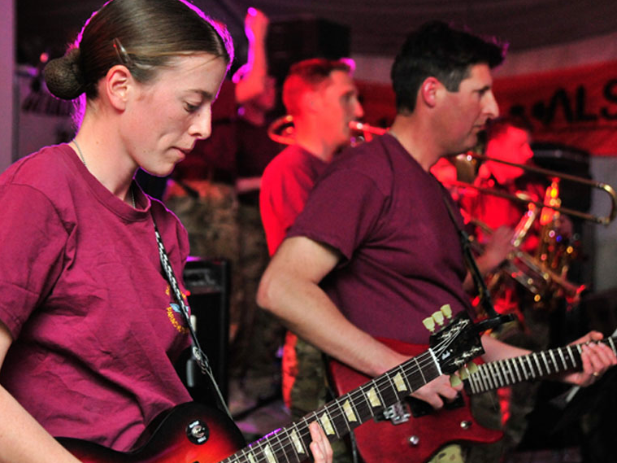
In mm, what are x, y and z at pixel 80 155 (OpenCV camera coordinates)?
(-552, -183, 1736)

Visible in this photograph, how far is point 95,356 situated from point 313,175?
103 inches

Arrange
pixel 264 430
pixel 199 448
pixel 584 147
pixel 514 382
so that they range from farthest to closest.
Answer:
1. pixel 584 147
2. pixel 264 430
3. pixel 514 382
4. pixel 199 448

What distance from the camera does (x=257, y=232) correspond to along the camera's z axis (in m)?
6.11

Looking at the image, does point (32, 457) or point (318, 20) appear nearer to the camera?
point (32, 457)

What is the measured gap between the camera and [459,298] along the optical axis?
8.93 feet

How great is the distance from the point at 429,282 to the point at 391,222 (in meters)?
0.27

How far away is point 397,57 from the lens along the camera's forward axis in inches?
121

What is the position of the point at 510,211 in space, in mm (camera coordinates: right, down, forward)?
(1537, -156, 5566)

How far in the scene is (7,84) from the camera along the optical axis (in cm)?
680

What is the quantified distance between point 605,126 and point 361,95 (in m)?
2.56

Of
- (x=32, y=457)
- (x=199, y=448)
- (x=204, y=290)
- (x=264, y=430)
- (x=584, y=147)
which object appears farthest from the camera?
(x=584, y=147)

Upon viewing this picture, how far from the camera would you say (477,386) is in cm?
267

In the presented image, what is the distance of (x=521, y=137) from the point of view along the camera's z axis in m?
5.86

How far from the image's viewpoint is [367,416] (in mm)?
2050

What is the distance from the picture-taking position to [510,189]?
5.61 meters

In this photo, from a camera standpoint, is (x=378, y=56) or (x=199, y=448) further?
(x=378, y=56)

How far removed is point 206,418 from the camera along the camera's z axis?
184 cm

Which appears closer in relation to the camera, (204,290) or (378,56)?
(204,290)

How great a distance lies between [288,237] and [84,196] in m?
1.01

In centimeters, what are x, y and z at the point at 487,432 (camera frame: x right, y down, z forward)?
(63, 71, 259)

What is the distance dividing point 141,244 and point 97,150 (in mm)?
259

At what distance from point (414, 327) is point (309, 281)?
1.36 feet
